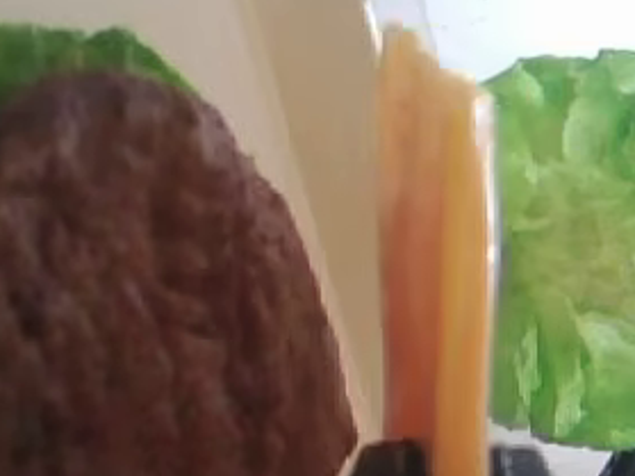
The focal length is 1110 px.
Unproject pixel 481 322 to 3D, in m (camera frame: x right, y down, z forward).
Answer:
(0.015, 0.008, 0.101)

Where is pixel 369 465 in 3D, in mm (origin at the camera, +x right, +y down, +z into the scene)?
(5, 22, 110)

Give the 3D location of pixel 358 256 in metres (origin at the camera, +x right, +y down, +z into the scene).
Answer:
(0.010, 0.004, 0.272)

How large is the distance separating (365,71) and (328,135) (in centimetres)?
1.8

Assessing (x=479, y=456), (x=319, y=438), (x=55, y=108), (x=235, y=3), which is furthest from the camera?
(x=235, y=3)

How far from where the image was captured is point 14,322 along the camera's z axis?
14.3cm

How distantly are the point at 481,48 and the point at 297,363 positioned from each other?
0.207 meters

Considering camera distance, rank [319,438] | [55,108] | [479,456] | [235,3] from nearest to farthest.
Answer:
[479,456], [55,108], [319,438], [235,3]

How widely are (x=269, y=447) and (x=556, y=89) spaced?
0.151 m

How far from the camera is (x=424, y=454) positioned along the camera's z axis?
10.8 centimetres

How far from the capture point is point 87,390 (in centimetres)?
15.2

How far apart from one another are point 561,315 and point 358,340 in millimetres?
68

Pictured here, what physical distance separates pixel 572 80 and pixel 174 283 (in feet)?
0.517

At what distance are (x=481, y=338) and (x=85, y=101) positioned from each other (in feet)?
0.253

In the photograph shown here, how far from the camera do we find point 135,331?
16.1 cm

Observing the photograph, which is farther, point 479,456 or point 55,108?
point 55,108

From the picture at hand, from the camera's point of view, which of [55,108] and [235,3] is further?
[235,3]

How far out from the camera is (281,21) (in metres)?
0.260

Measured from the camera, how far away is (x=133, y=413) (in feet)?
0.519

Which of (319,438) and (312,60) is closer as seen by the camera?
(319,438)

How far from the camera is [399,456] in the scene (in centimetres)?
11.2

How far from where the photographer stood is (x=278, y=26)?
0.260 meters

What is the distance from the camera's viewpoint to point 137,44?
0.624 feet
